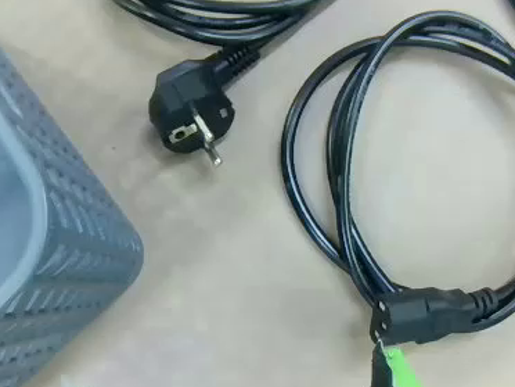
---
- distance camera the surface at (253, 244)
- 24.4cm
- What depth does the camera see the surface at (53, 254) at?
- 12.8cm
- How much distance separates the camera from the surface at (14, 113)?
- 15.0cm
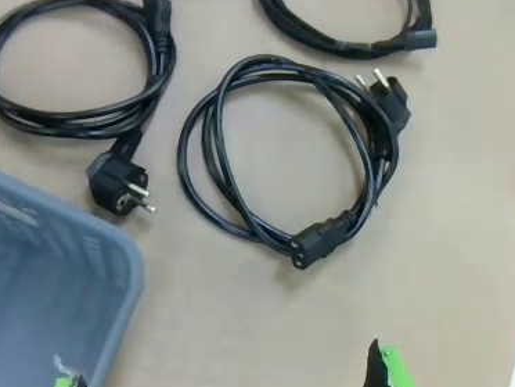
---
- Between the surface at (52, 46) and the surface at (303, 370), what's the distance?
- 32.4cm
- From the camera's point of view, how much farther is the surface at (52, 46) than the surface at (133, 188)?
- 5.5cm
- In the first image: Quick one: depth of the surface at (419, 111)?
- 25.1cm
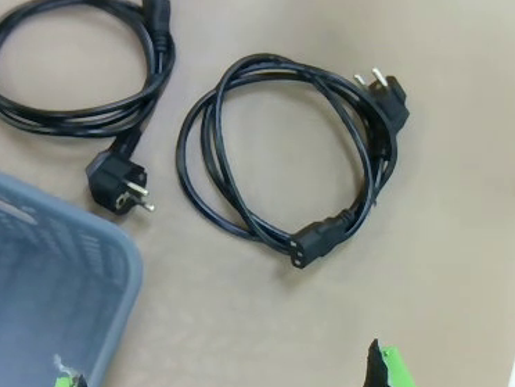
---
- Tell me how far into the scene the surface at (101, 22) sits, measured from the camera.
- 39.5cm
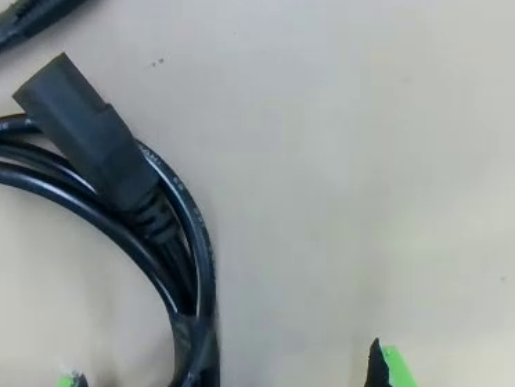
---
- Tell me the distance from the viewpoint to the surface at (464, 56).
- 14.9cm
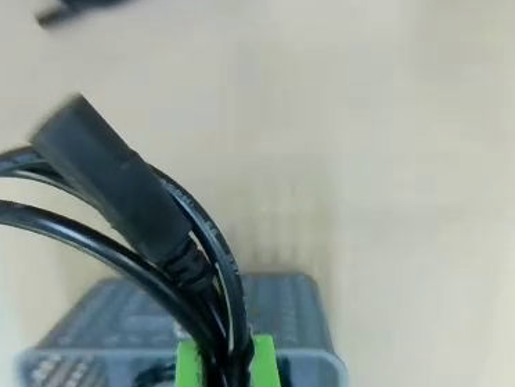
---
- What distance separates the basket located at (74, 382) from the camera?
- 37.8cm
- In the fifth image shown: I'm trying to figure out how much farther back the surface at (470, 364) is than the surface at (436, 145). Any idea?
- 5.8cm
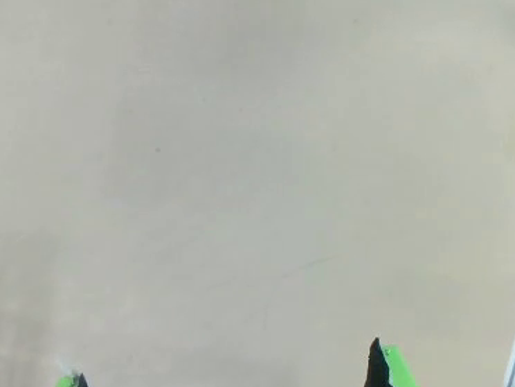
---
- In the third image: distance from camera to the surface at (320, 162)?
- 39.3cm
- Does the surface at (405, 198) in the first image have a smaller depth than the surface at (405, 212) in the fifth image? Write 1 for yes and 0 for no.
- 1
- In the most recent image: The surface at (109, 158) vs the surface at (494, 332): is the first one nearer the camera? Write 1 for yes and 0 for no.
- 1
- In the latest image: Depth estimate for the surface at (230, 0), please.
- 27.5cm
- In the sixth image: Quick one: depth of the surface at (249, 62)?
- 27.6cm
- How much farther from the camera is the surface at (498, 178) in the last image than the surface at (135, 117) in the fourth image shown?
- 15.1cm
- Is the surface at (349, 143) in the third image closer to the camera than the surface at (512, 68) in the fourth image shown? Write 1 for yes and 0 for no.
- 0
